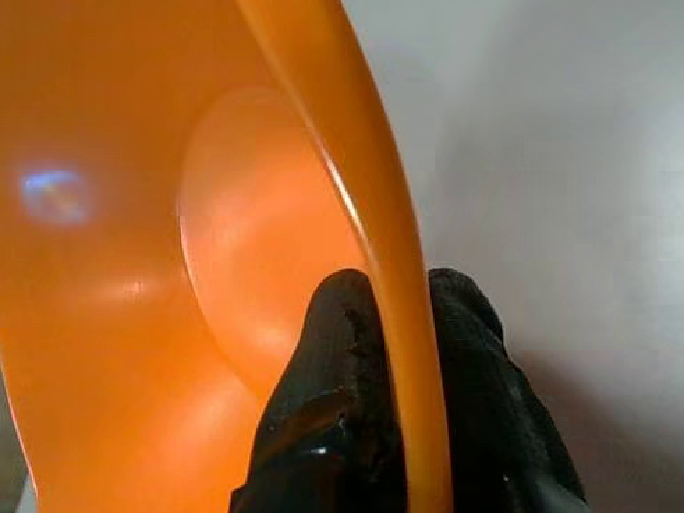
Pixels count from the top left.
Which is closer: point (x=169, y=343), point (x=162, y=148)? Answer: Point (x=162, y=148)
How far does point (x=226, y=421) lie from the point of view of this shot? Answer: 17.6 centimetres
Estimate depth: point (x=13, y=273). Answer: 18.0 centimetres
